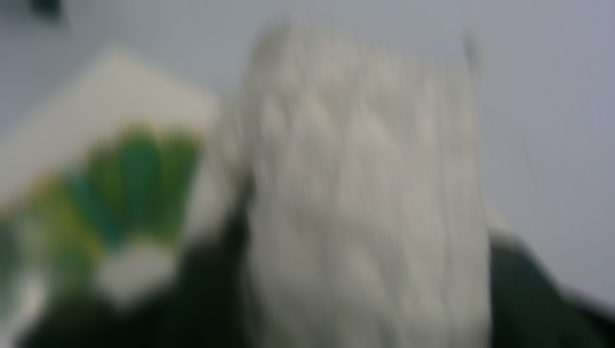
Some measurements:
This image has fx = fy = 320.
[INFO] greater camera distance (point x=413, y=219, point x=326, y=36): point x=326, y=36
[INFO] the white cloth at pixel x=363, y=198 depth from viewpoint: 0.066 metres
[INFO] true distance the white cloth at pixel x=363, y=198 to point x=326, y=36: 0.048 metres
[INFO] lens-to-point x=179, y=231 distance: 0.105 metres
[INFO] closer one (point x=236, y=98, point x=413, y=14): point x=236, y=98
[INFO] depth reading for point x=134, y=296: 0.100 metres
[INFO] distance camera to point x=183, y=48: 0.168 metres
